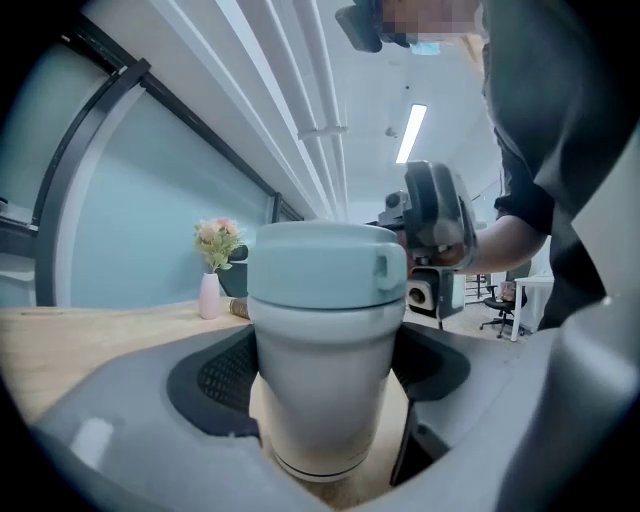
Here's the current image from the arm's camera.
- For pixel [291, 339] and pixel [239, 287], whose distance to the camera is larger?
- Pixel [239, 287] sits farther back.
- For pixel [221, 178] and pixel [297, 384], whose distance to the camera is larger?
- Pixel [221, 178] sits farther back.
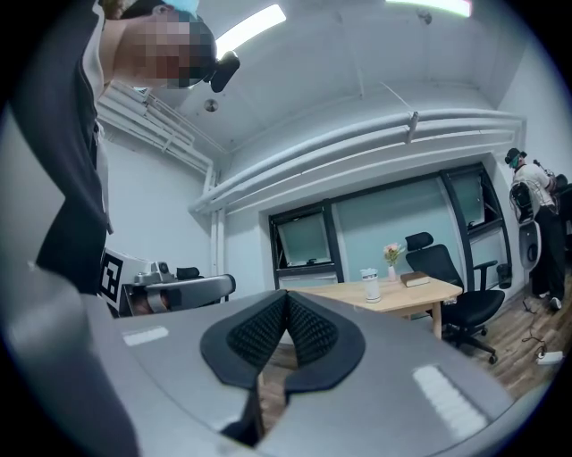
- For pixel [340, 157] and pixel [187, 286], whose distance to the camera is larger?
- Pixel [340, 157] sits farther back.
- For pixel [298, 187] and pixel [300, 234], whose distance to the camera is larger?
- Pixel [300, 234] sits farther back.
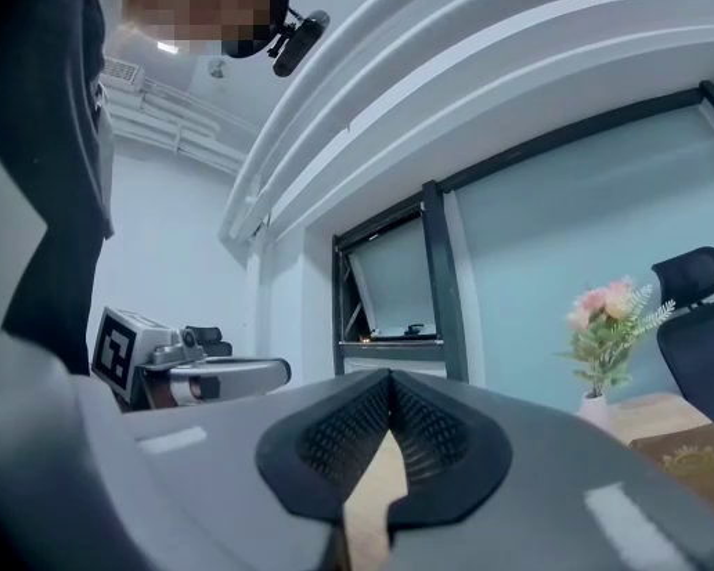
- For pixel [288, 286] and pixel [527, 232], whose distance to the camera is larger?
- Pixel [288, 286] sits farther back.
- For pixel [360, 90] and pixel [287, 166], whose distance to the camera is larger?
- Pixel [287, 166] sits farther back.
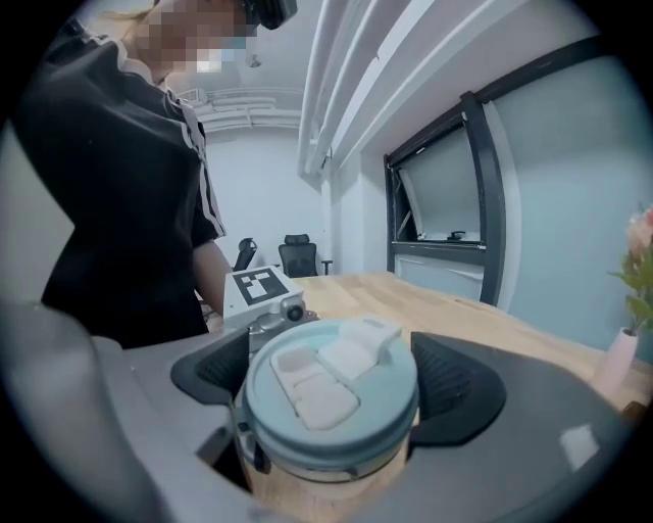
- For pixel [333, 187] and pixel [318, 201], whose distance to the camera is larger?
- Pixel [318, 201] sits farther back.
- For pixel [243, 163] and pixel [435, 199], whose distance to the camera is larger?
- Pixel [243, 163] sits farther back.
